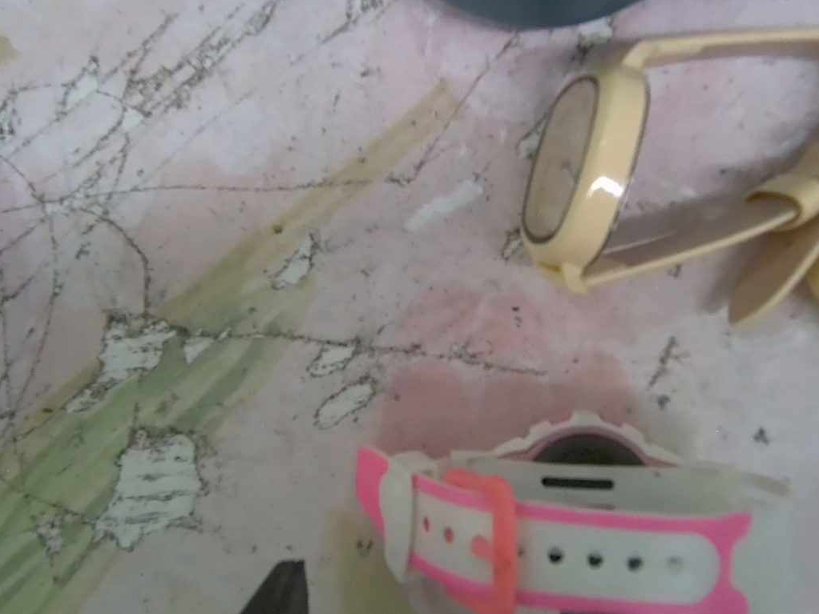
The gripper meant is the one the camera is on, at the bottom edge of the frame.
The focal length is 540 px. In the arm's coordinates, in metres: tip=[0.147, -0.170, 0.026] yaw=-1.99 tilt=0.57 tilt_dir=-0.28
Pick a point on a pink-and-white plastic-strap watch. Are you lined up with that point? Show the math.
Pink-and-white plastic-strap watch: at (561, 537)
Where the gripper would land: (443, 549)
Error right in the image ≈ 0.019 m
Error up in the image ≈ 0.015 m
Image right, in the arm's axes = (cos(yaw), sin(yaw)) = (cos(-1.99), sin(-1.99)) = (-0.407, -0.913)
Image up, in the arm's axes = (-sin(yaw), cos(yaw)) = (0.913, -0.407)
Move = error right · image right + error up · image up = 0.019 · (-0.407, -0.913) + 0.015 · (0.913, -0.407) = (0.006, -0.023) m
Target = tip + move = (0.147, -0.170) + (0.006, -0.023) = (0.153, -0.193) m
Distance to move = √(0.006² + (-0.023)²) = 0.024 m
Lined up (within 0.02 m)? 0.024 ≥ 0.02, so no
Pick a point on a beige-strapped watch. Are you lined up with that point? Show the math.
Beige-strapped watch: at (796, 210)
Where the gripper would land: (443, 549)
Error right in the image ≈ 0.065 m
Error up in the image ≈ 0.063 m
Image right, in the arm's axes = (cos(yaw), sin(yaw)) = (cos(-1.99), sin(-1.99)) = (-0.407, -0.913)
Image up, in the arm's axes = (-sin(yaw), cos(yaw)) = (0.913, -0.407)
Move = error right · image right + error up · image up = 0.065 · (-0.407, -0.913) + 0.063 · (0.913, -0.407) = (0.031, -0.085) m
Target = tip + move = (0.147, -0.170) + (0.031, -0.085) = (0.178, -0.255) m
Distance to move = √(0.031² + (-0.085)²) = 0.090 m
Lined up (within 0.02 m)? 0.090 ≥ 0.02, so no
